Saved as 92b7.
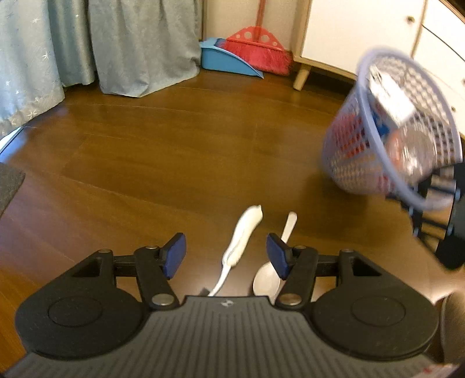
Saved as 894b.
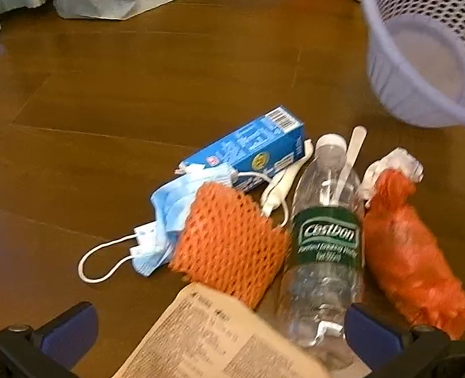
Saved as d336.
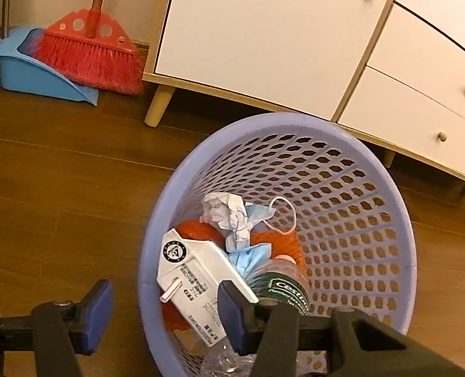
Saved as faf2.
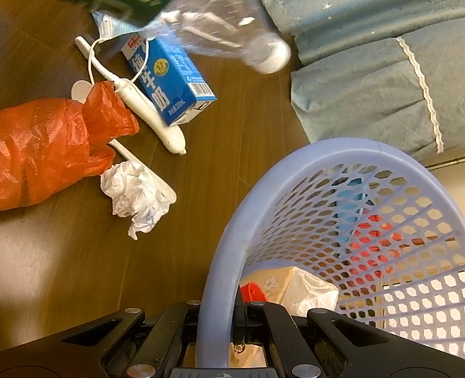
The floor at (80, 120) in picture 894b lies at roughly 0.491 m from the camera.
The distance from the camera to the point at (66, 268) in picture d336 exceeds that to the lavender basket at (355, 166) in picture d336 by 0.114 m.
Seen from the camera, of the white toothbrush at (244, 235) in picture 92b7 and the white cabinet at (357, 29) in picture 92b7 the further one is the white cabinet.
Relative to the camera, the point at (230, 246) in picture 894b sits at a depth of 0.306 m.
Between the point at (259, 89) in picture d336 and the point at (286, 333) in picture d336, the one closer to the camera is the point at (286, 333) in picture d336.
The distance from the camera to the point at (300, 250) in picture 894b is 0.282 m.
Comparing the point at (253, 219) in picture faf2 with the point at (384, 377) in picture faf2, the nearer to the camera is the point at (384, 377) in picture faf2.
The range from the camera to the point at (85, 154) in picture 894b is 0.447 m.
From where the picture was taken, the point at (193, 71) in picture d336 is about 0.617 m away.
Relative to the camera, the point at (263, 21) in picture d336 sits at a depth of 0.561 m.
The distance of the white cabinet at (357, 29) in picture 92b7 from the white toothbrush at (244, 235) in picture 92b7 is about 0.666 m.
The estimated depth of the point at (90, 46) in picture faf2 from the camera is 0.241 m.
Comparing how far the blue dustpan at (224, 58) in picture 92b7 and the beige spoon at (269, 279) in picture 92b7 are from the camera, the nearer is the beige spoon.
